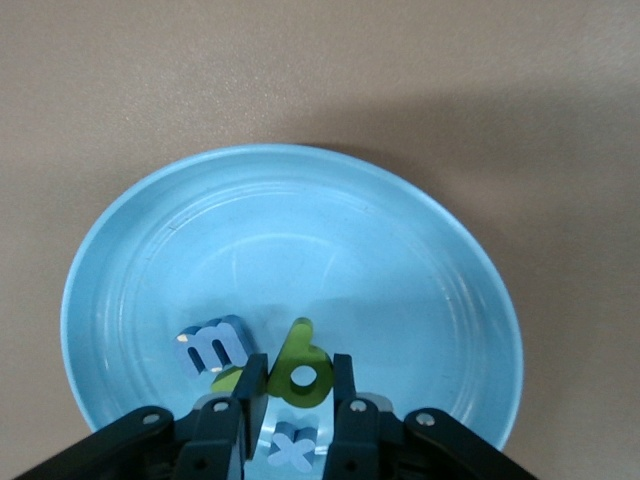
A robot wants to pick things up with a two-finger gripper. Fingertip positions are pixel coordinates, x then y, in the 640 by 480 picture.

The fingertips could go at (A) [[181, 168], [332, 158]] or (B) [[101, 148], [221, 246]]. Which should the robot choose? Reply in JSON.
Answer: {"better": "B", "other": "too_narrow"}

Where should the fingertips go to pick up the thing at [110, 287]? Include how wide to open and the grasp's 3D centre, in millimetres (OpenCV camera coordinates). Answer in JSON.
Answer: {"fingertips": [[262, 113], [271, 206]], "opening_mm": 37, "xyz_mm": [-23, -33, 156]}

